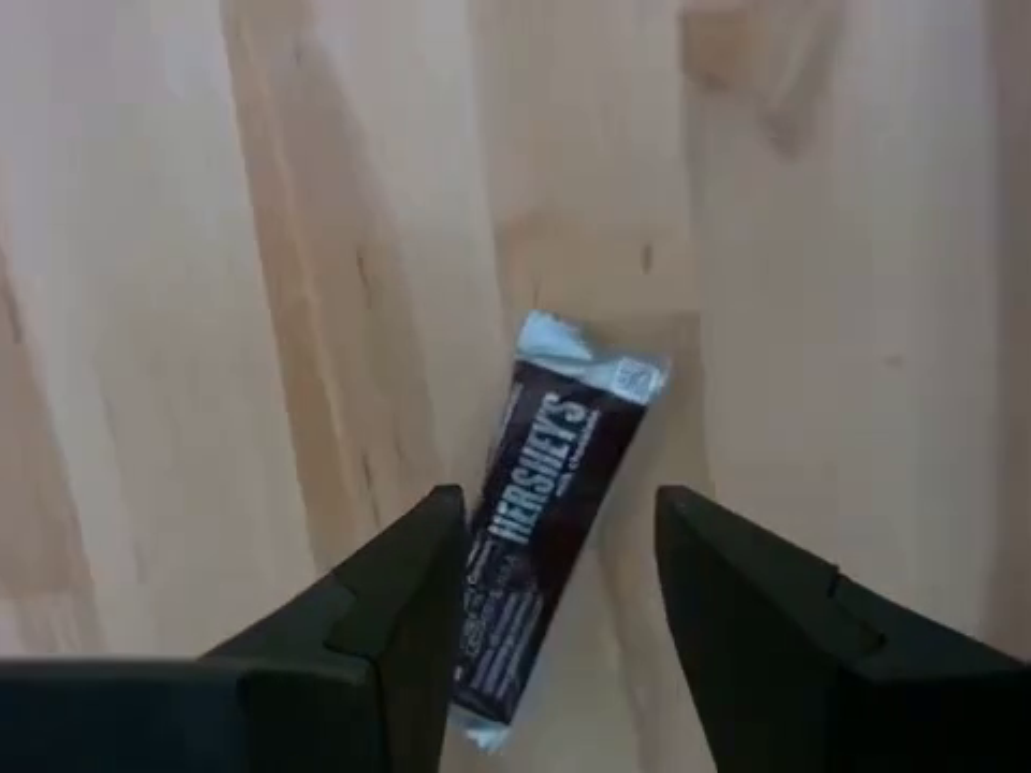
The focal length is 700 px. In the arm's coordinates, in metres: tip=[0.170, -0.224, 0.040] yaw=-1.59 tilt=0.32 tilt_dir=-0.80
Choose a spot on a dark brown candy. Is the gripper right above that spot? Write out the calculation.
Dark brown candy: at (540, 516)
Going straight down, the gripper lands at: (522, 476)
Error right in the image ≈ 0.003 m
Error up in the image ≈ -0.009 m
Image right, in the arm's axes = (cos(yaw), sin(yaw)) = (cos(-1.59), sin(-1.59)) = (-0.019, -1.000)
Image up, in the arm's axes = (-sin(yaw), cos(yaw)) = (1.000, -0.019)
Move = error right * image right + error up * image up = 0.003 * (-0.019, -1.000) + (-0.009) * (1.000, -0.019) = (-0.009, -0.003) m
Goal = tip + move = (0.170, -0.224) + (-0.009, -0.003) = (0.161, -0.227) m
Length of the move = sqrt((-0.009)^2 + (-0.003)^2) = 0.009 m
Lined up (within 0.02 m)? 0.009 < 0.02, so yes
